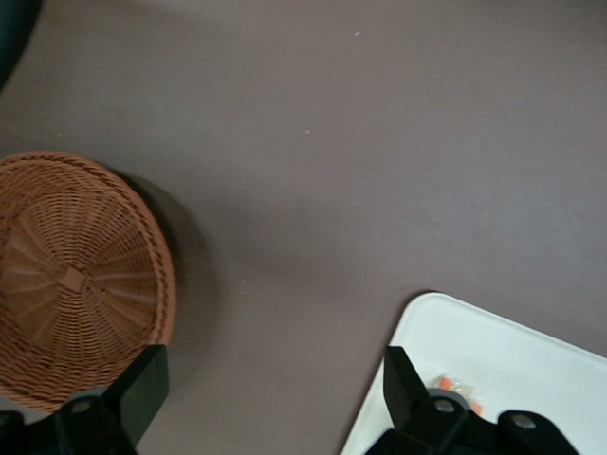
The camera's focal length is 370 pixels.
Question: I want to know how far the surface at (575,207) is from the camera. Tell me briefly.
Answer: Roughly 37.0 centimeters from the viewpoint.

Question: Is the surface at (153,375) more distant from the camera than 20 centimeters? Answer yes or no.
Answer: no

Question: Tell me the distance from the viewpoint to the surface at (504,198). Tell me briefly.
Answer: Around 37.9 centimeters.

